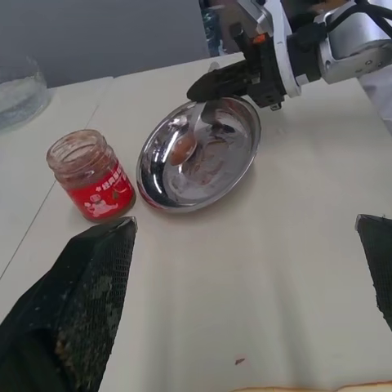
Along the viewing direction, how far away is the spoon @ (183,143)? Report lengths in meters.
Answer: 0.353 m.
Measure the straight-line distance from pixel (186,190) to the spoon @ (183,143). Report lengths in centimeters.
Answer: 5.9 cm.
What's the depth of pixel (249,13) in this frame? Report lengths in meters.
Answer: 0.288 m.
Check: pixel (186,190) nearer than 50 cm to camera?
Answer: Yes.
